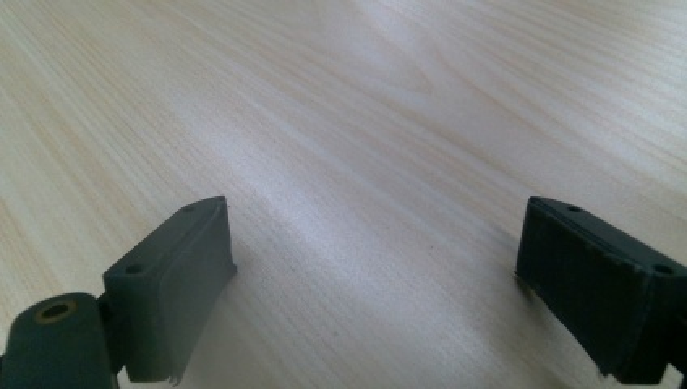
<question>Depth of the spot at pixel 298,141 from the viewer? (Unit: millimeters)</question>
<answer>125 millimeters.</answer>
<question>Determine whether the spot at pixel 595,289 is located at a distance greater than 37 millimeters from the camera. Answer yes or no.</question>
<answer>Yes</answer>
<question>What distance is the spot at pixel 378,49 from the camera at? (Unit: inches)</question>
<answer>5.8 inches or so.</answer>
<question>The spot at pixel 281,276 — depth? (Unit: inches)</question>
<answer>It's roughly 4.0 inches from the lens.</answer>
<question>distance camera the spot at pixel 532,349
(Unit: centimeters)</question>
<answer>Roughly 9.3 centimeters from the viewpoint.</answer>
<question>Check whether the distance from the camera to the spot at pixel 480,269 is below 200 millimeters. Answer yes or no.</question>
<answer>Yes</answer>
